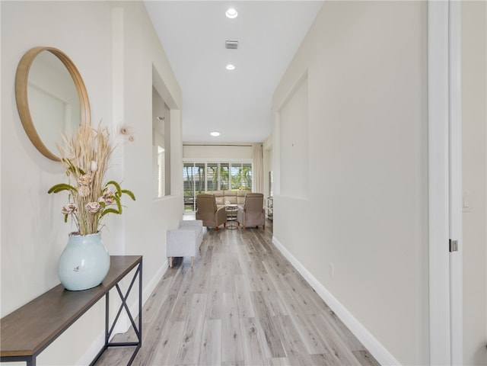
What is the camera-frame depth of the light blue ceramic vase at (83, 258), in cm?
110.4
